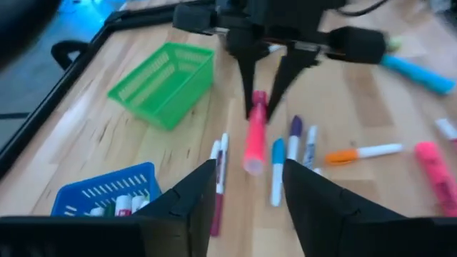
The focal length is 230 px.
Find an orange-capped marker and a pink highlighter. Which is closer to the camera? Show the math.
Orange-capped marker: pixel (341, 157), depth ~ 27.0 cm
Pink highlighter: pixel (430, 160), depth ~ 24.1 cm
Comparison: 24.1 < 27.0
Closer to the camera: pink highlighter
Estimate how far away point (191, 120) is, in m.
0.366
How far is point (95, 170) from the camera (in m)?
0.339
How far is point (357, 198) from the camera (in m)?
0.068
